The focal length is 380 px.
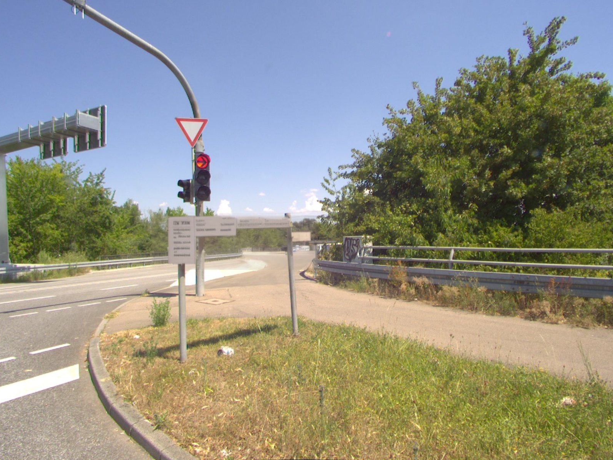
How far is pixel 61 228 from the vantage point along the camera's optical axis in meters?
29.5

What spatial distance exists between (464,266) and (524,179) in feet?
11.4

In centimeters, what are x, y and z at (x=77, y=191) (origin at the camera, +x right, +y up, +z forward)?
(-1876, 305, 3065)

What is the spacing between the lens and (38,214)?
2972 centimetres

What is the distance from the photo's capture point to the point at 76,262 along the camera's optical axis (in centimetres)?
2508

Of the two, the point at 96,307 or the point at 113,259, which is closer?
the point at 96,307

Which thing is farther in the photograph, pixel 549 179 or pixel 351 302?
pixel 549 179

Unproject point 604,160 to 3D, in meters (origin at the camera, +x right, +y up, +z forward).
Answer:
(6.77, 1.52, 8.65)

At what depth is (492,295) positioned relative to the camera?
709cm

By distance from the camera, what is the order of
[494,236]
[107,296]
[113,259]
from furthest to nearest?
[113,259]
[107,296]
[494,236]

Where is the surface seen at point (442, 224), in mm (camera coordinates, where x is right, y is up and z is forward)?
(3506, 129, 9738)

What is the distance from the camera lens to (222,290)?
1030cm

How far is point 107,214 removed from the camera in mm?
33641

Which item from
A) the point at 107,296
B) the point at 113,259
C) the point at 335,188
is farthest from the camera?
the point at 113,259

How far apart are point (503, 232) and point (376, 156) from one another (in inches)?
187

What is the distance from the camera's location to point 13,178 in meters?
27.7

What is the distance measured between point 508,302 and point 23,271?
1071 inches

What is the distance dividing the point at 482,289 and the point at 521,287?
0.62m

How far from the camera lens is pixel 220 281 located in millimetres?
12998

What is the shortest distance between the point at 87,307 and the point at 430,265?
26.3 ft

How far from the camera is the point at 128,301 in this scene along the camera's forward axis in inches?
364

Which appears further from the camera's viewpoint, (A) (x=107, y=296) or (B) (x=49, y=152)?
(B) (x=49, y=152)

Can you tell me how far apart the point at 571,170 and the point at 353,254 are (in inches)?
217
